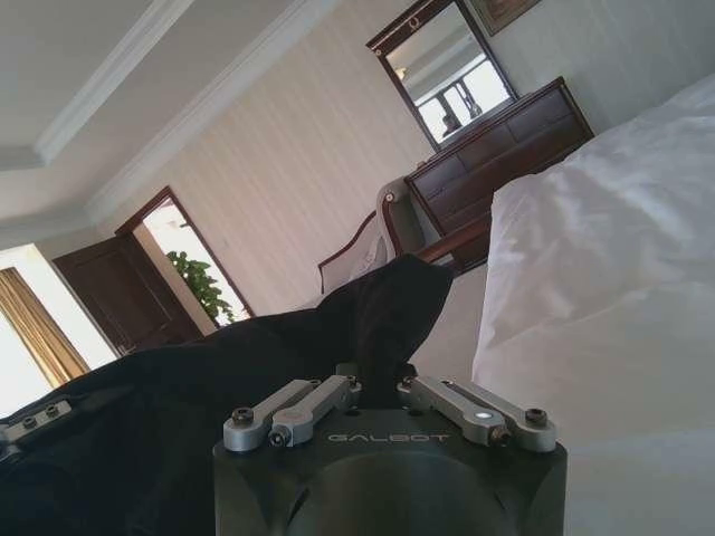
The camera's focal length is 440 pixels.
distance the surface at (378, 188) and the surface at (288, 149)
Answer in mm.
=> 838
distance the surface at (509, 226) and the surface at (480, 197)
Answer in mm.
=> 2080
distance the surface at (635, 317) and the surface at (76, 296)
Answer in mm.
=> 4306
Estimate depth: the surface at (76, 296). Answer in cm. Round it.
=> 378
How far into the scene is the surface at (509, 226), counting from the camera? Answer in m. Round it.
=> 0.95
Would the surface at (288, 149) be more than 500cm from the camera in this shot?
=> nope
